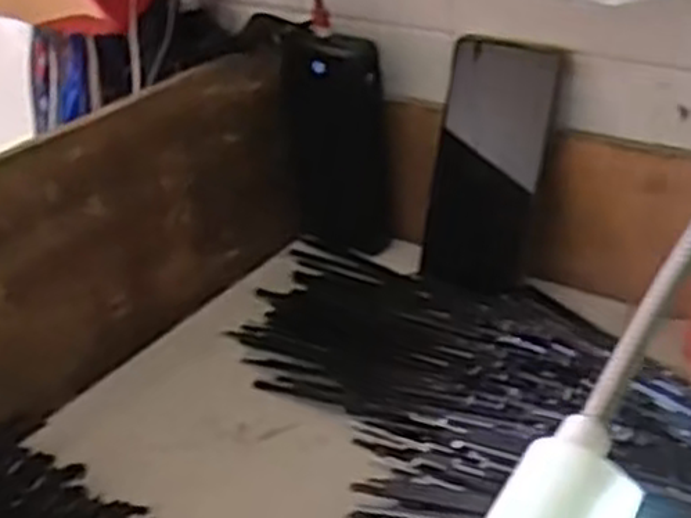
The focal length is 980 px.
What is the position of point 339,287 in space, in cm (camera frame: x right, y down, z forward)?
(-0.4, 1.9, 67.2)

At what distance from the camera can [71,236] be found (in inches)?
22.61

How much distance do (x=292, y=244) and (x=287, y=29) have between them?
15.9 cm

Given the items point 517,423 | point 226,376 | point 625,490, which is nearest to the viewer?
point 625,490

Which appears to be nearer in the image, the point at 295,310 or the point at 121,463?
the point at 121,463

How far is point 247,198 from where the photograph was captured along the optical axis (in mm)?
699

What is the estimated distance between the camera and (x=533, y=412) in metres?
0.508

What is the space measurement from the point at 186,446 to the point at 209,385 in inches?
2.07

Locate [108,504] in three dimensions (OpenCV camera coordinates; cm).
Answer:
(-12.0, 12.5, 50.3)

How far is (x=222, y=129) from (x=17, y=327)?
0.194 metres

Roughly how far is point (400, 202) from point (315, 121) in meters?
0.083

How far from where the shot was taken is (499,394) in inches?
20.49

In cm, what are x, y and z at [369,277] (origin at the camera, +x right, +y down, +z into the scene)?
(1.6, 1.3, 68.1)

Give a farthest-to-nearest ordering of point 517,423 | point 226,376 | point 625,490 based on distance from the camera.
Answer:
point 226,376
point 517,423
point 625,490

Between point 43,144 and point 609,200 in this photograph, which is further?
point 609,200

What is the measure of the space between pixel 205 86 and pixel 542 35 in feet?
0.707

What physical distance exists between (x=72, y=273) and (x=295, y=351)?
5.56 inches

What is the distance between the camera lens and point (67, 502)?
48.8cm

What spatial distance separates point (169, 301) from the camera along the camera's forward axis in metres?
0.651

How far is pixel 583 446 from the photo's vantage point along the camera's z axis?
0.183 m

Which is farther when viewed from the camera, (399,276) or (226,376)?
(399,276)

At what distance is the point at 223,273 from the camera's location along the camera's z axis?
684 millimetres

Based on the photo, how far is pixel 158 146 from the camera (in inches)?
24.15
